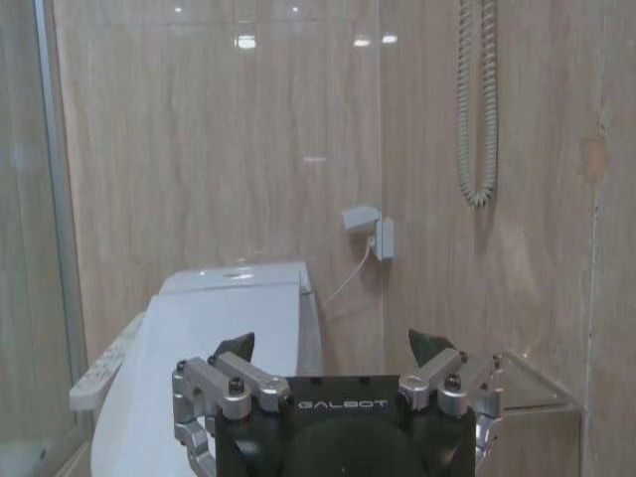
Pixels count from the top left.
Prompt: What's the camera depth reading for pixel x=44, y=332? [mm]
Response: It's about 959 mm away.

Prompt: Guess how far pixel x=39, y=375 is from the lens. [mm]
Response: About 946 mm from the camera.

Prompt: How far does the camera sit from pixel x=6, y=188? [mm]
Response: That's 878 mm.

